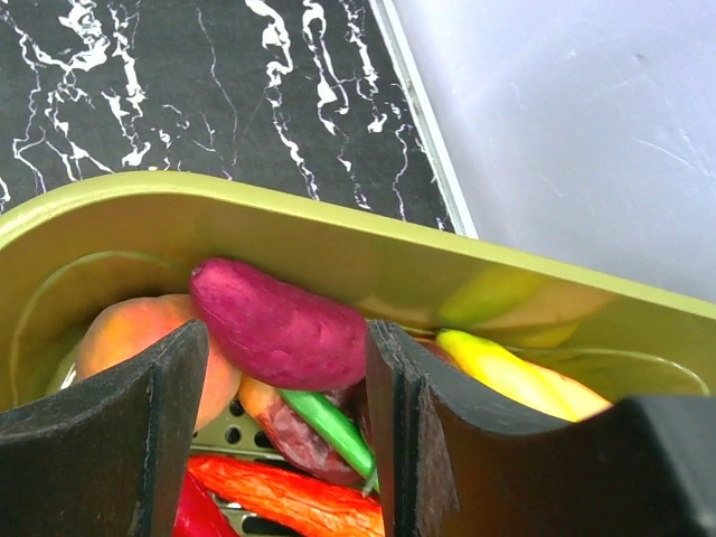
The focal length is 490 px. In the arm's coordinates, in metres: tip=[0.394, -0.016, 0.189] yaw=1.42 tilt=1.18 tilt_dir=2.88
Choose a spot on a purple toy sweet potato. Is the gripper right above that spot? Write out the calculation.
Purple toy sweet potato: pixel (289, 335)
Where the gripper would land: (248, 353)
Error right in the image ≈ 0.016 m
Error up in the image ≈ 0.007 m
Image right, in the arm's axes = (cos(yaw), sin(yaw)) = (cos(1.42), sin(1.42)) = (0.150, 0.989)
Image up, in the arm's axes = (-sin(yaw), cos(yaw)) = (-0.989, 0.150)
Move = error right × image right + error up × image up = 0.016 × (0.150, 0.989) + 0.007 × (-0.989, 0.150) = (-0.005, 0.017) m
Goal = tip + move = (0.394, -0.016) + (-0.005, 0.017) = (0.389, 0.001) m
Length of the move = √((-0.005)² + 0.017²) = 0.018 m
Lined up (within 0.02 m)? 0.018 < 0.02, so yes
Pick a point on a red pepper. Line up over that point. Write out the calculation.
Red pepper: pixel (326, 509)
Where the gripper would land: (248, 353)
Error right in the image ≈ 0.055 m
Error up in the image ≈ -0.074 m
Image right, in the arm's axes = (cos(yaw), sin(yaw)) = (cos(1.42), sin(1.42)) = (0.150, 0.989)
Image up, in the arm's axes = (-sin(yaw), cos(yaw)) = (-0.989, 0.150)
Move = error right × image right + error up × image up = 0.055 × (0.150, 0.989) + (-0.074) × (-0.989, 0.150) = (0.081, 0.043) m
Goal = tip + move = (0.394, -0.016) + (0.081, 0.043) = (0.475, 0.027) m
Length of the move = √(0.081² + 0.043²) = 0.092 m
Lined up before the move (within 0.02 m)? 0.092 ≥ 0.02, so no
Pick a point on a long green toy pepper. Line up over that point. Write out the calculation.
Long green toy pepper: pixel (309, 403)
Where the gripper would land: (248, 353)
Error right in the image ≈ 0.041 m
Error up in the image ≈ -0.019 m
Image right, in the arm's axes = (cos(yaw), sin(yaw)) = (cos(1.42), sin(1.42)) = (0.150, 0.989)
Image up, in the arm's axes = (-sin(yaw), cos(yaw)) = (-0.989, 0.150)
Move = error right × image right + error up × image up = 0.041 × (0.150, 0.989) + (-0.019) × (-0.989, 0.150) = (0.025, 0.038) m
Goal = tip + move = (0.394, -0.016) + (0.025, 0.038) = (0.419, 0.022) m
Length of the move = √(0.025² + 0.038²) = 0.045 m
Lined up before the move (within 0.02 m)? 0.045 ≥ 0.02, so no
